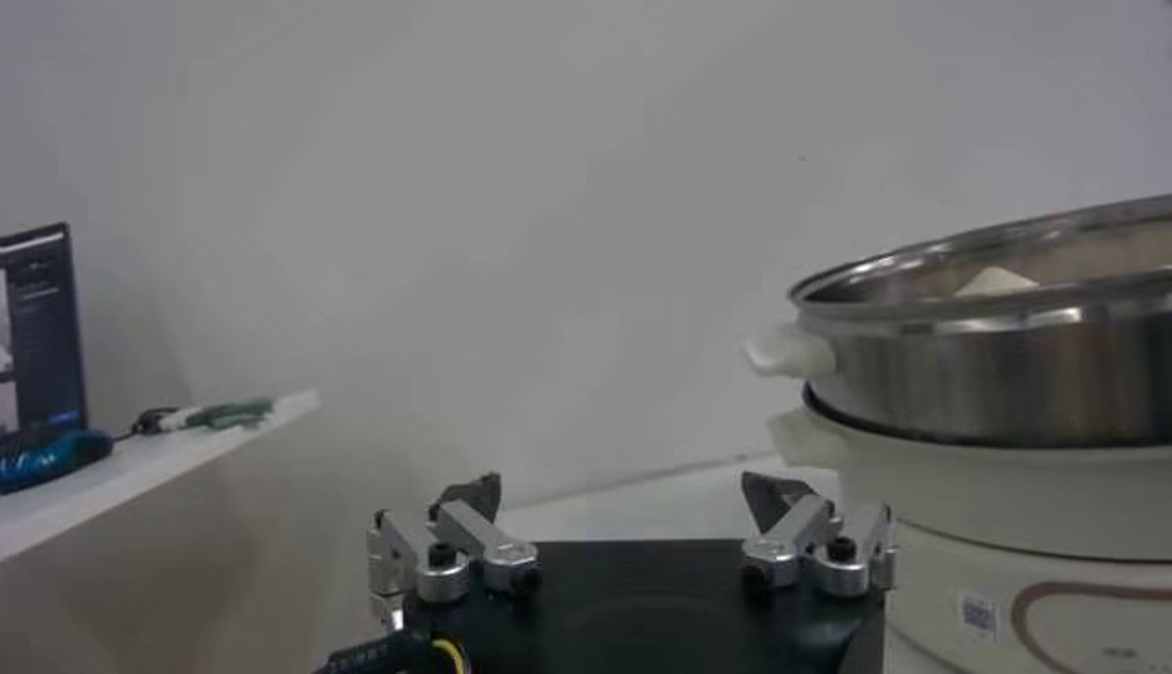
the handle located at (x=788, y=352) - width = 5.6 centimeters
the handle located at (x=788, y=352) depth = 36.4 centimeters
